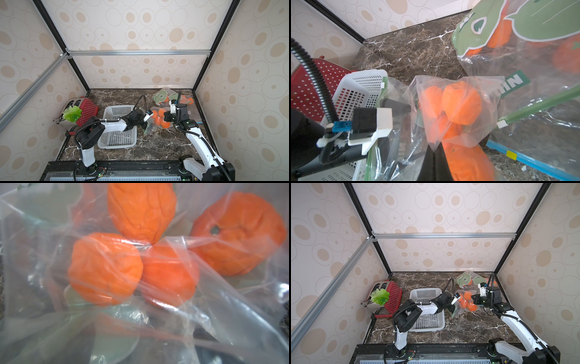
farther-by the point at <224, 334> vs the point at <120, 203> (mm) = 48
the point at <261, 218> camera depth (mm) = 86
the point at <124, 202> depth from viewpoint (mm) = 84
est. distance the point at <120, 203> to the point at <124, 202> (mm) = 4
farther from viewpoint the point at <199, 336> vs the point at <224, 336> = point at <224, 336>
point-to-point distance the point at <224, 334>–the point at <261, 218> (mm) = 129
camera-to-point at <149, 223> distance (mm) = 95
